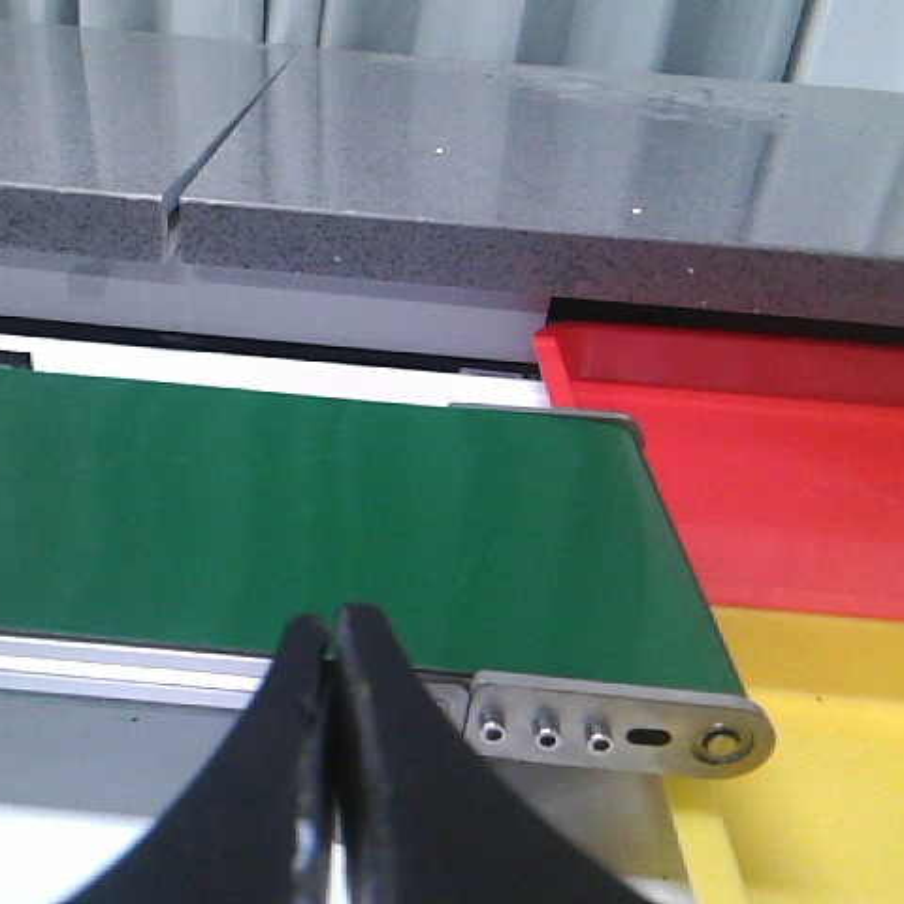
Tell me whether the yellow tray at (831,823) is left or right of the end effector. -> right
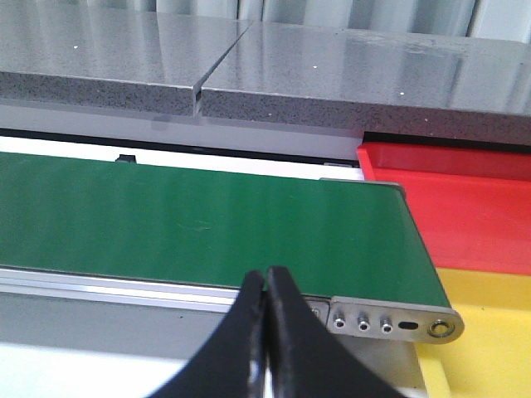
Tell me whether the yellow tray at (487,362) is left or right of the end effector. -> right
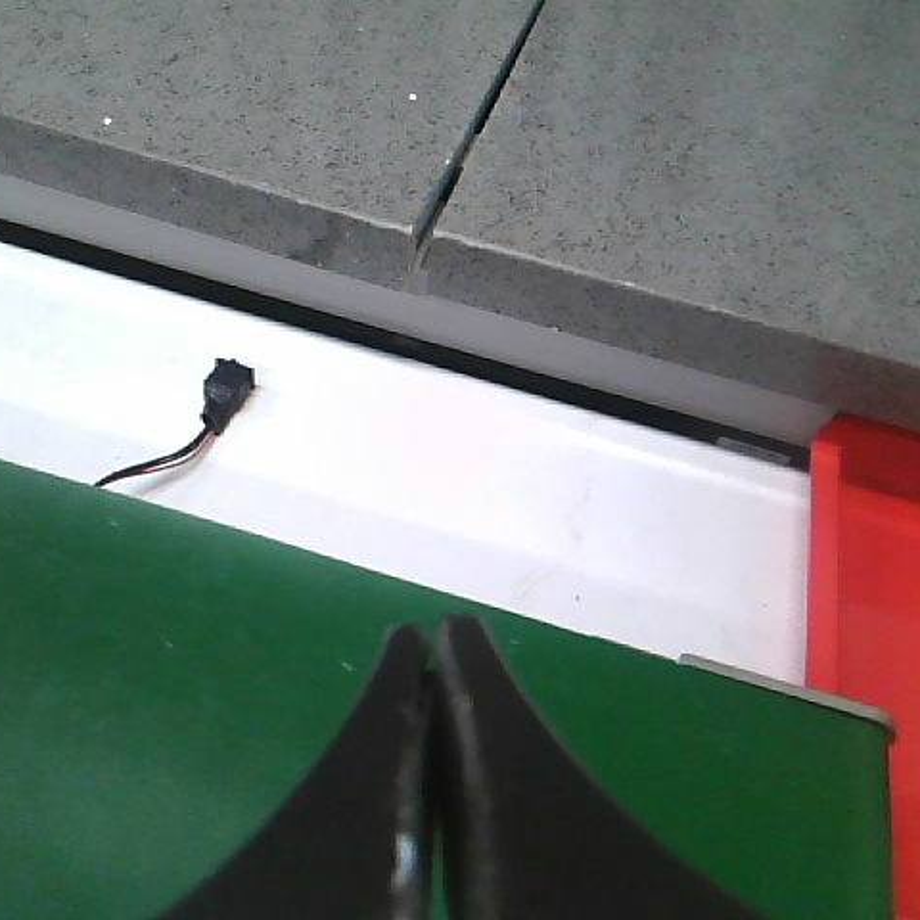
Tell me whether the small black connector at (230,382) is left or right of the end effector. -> left
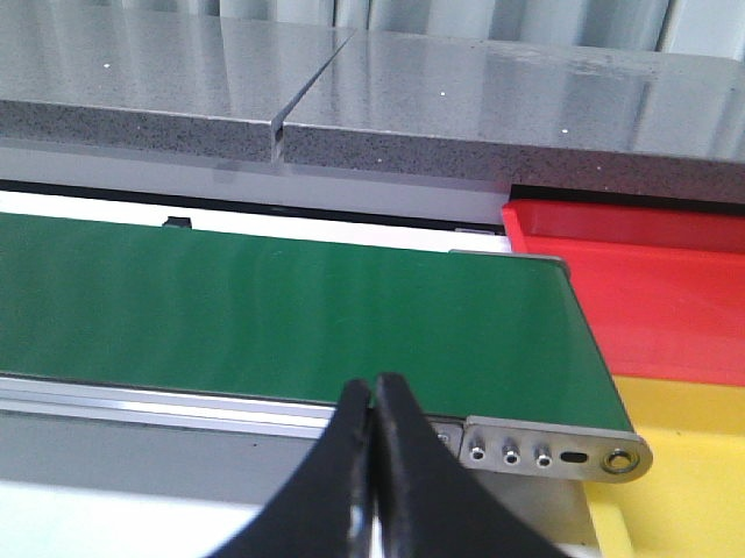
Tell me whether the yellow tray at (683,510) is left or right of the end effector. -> right
